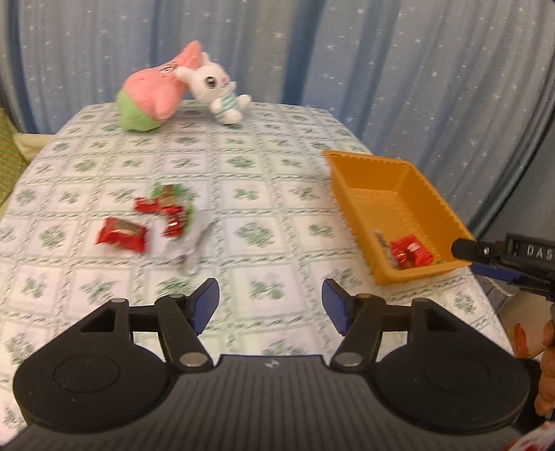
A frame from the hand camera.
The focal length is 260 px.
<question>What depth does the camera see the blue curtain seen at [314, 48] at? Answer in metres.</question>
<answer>0.706 metres.</answer>
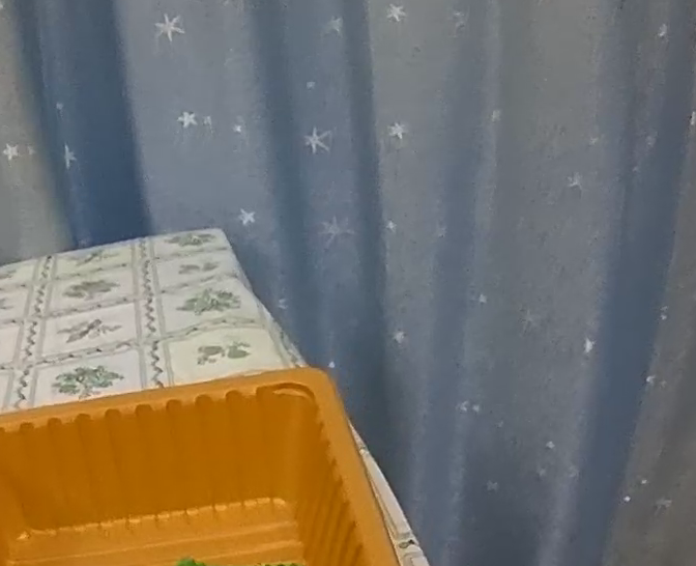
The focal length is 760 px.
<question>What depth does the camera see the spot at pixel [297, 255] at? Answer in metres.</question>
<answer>0.880 metres.</answer>
